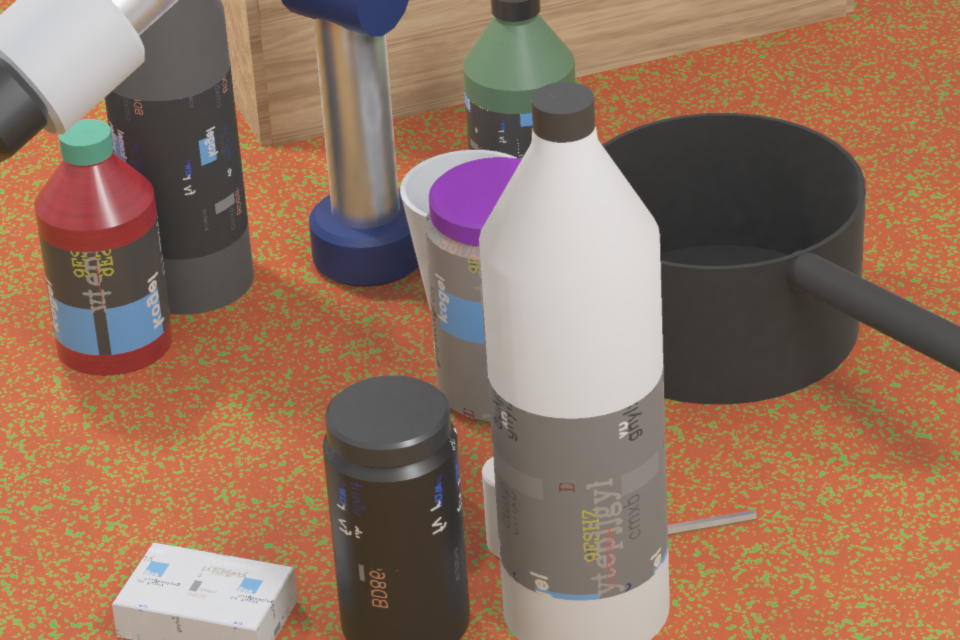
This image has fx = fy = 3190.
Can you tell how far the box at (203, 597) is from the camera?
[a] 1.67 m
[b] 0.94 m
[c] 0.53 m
a
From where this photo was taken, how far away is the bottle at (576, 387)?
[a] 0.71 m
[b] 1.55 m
b
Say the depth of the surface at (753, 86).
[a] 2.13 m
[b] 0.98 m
a
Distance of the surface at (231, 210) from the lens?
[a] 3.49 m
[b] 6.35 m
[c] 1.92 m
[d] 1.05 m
c
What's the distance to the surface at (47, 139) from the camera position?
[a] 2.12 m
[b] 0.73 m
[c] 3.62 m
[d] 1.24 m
a
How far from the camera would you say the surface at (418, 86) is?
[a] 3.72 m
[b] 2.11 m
b
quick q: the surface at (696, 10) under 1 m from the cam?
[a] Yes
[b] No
b
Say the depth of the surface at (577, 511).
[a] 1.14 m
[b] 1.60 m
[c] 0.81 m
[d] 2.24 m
b
